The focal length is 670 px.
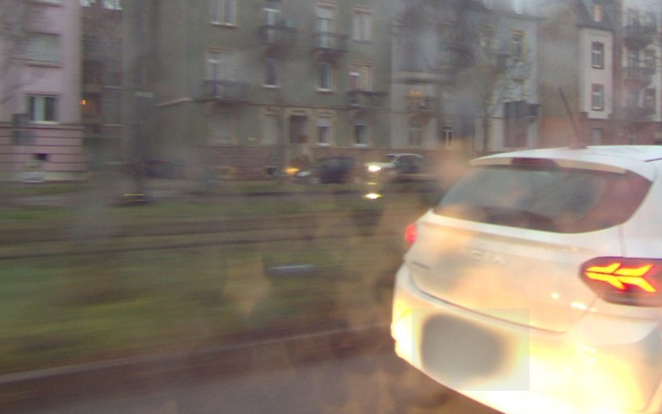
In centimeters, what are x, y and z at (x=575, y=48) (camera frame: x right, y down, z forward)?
(2054, -1279, 5568)

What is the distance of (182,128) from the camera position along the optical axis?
1515 inches

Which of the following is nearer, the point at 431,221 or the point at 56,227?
the point at 431,221

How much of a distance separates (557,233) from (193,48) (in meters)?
37.7

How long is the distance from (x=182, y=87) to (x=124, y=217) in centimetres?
2752

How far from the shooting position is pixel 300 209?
537 inches

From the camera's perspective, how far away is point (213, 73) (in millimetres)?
37740

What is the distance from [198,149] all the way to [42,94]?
10.4m

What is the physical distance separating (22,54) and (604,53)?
46.1 m

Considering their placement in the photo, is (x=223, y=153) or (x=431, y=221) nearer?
(x=431, y=221)

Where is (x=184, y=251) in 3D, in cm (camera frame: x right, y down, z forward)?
(-175, 50, 807)

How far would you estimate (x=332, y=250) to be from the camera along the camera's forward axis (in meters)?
8.30

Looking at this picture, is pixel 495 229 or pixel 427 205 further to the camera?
pixel 427 205

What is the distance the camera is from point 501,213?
8.88 feet

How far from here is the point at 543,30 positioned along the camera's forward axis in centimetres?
5829

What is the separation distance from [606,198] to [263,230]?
7.72m

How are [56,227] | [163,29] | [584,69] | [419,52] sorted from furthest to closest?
[584,69] → [163,29] → [56,227] → [419,52]

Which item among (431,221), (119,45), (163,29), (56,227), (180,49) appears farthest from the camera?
(163,29)

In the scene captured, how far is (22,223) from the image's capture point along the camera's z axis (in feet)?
34.6

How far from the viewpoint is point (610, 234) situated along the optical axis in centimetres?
271

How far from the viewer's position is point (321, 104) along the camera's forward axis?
4283 cm

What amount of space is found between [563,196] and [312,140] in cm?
4004

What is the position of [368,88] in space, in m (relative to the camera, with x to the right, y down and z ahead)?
(2.47, -7.58, 44.25)
